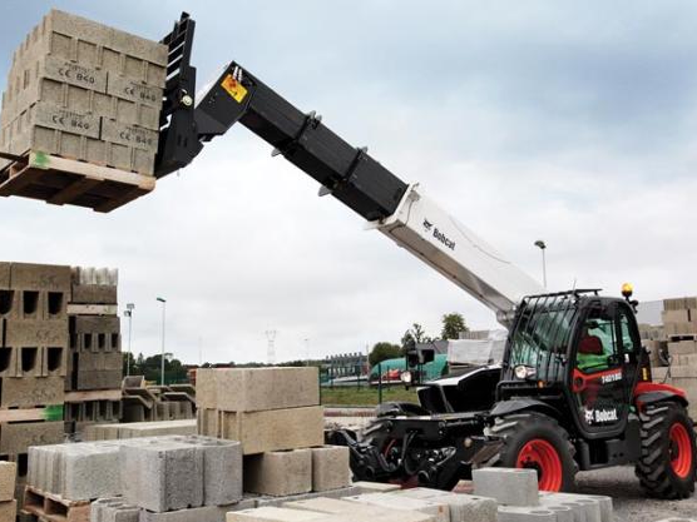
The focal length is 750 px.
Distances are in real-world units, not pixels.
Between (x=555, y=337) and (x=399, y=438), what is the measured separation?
7.56 ft

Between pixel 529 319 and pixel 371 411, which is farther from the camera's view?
pixel 371 411

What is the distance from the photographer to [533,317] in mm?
9633

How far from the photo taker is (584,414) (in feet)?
29.5

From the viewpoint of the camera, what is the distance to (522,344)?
31.3 ft

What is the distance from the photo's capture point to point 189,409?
13676 millimetres

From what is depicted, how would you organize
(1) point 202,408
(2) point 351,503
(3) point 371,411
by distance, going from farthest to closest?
(3) point 371,411 → (1) point 202,408 → (2) point 351,503

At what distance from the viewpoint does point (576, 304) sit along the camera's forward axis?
928 centimetres

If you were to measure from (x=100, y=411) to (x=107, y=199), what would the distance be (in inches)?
150

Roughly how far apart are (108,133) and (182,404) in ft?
22.9

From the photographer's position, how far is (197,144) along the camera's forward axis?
28.7 ft

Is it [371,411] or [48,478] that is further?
[371,411]

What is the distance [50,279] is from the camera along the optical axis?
9400mm

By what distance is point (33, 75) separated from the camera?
24.8 feet

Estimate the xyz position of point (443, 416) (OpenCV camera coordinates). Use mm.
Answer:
(1187, 1949, 9422)

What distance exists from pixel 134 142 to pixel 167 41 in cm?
159

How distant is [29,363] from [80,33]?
4.13 metres

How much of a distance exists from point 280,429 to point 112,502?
1519 millimetres

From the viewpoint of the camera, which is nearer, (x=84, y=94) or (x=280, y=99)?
(x=84, y=94)

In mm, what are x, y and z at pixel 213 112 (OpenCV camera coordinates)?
(-1639, -1814, 9160)

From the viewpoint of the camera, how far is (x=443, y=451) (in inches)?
347

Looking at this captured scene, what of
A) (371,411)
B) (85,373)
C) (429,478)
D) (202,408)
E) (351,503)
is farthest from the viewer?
(371,411)

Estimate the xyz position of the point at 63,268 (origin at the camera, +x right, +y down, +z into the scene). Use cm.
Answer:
(-359, 10, 949)
